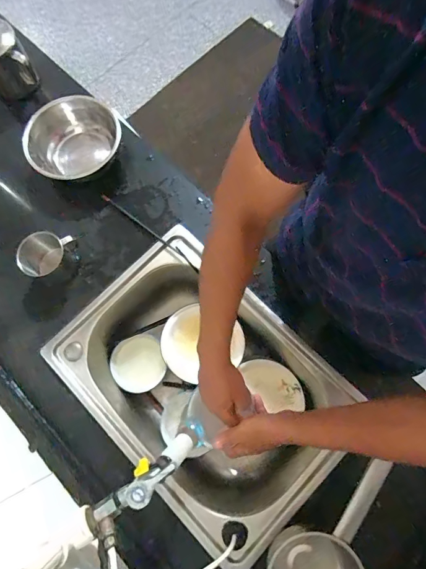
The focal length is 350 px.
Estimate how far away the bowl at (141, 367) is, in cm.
76.6
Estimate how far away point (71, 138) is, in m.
0.68
